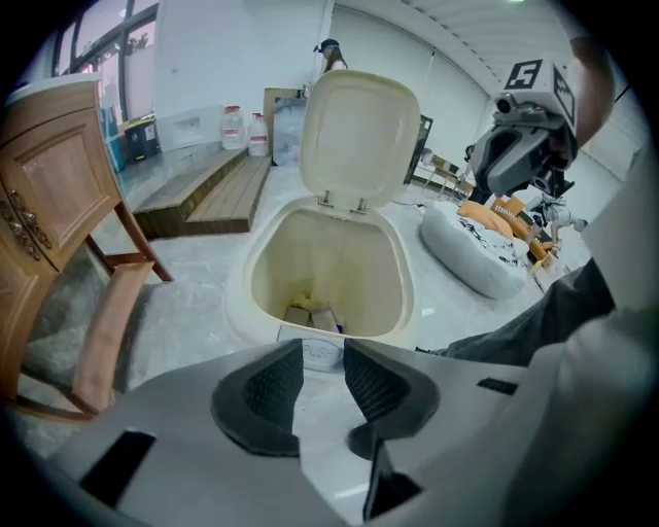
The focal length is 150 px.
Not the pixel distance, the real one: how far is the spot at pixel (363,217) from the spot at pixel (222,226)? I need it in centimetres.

approx. 75.6 centimetres

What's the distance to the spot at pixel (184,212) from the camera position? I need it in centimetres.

approx. 60.4 centimetres

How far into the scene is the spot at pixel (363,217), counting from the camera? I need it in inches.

approx. 10.9 inches

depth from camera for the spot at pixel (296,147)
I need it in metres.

approx. 1.557 metres

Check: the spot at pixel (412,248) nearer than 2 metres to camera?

yes

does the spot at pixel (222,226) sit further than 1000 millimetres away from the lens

no

